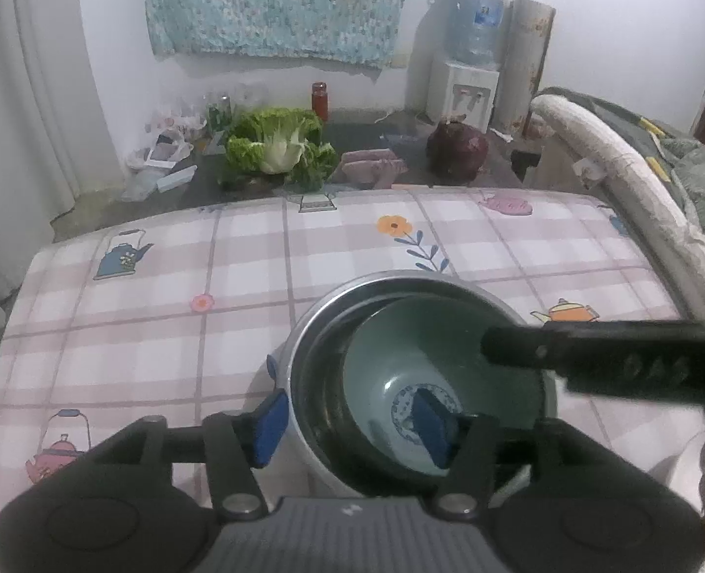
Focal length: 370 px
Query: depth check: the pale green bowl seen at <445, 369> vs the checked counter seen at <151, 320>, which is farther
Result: The checked counter, it's more distant.
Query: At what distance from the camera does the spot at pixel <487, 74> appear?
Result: That's 1.464 m.
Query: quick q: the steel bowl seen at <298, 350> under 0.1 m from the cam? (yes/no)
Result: No
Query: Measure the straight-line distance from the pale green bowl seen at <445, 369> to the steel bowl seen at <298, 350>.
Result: Straight line: 0.101 m.
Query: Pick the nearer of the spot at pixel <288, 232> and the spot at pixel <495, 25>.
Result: The spot at pixel <288, 232> is closer.
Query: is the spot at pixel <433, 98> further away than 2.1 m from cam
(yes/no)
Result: No
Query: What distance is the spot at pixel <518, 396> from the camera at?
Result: 0.202 m.
